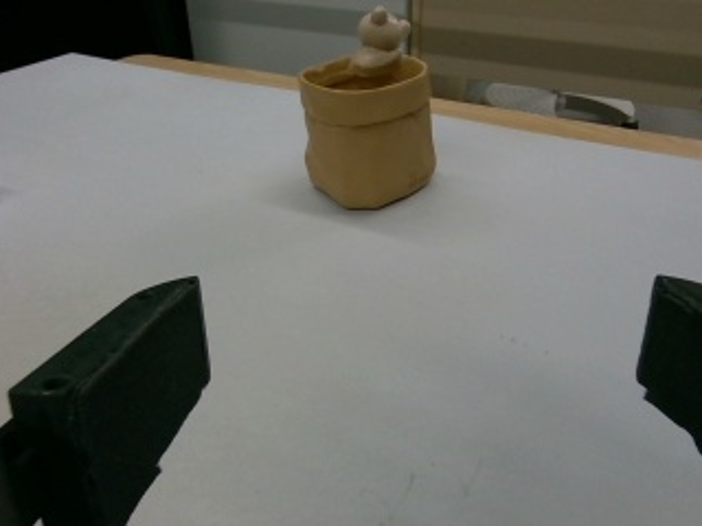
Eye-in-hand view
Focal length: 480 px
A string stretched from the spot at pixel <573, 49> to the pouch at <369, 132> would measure 121 cm.
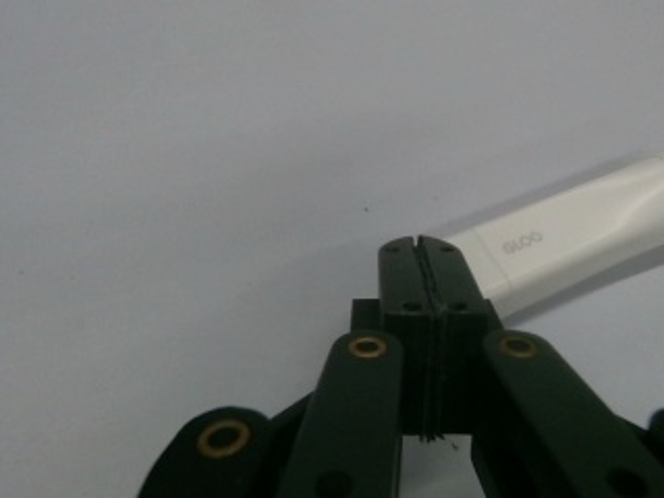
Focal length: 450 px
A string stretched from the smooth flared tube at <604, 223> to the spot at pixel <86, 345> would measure 13 cm.
